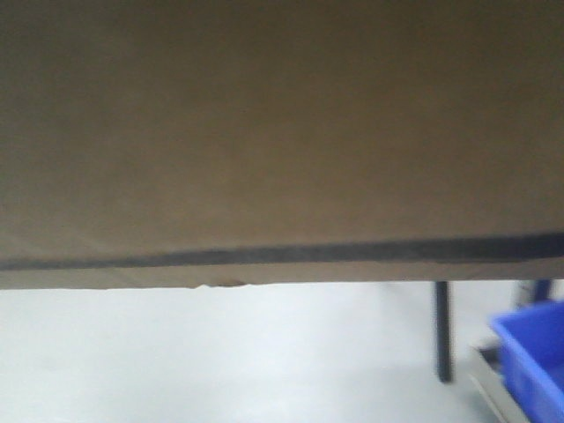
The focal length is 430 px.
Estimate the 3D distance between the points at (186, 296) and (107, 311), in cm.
27.9
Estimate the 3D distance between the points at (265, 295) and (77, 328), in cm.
65.9
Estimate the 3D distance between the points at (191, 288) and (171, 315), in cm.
14.2
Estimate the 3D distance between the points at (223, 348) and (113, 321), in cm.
42.6
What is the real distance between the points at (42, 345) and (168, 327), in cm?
39.8
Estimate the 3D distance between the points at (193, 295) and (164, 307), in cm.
11.6
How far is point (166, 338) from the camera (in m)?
1.422
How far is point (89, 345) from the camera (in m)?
1.397
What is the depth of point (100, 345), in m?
1.393
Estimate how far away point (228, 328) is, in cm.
144.2
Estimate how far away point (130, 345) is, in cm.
139.4
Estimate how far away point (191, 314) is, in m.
1.526
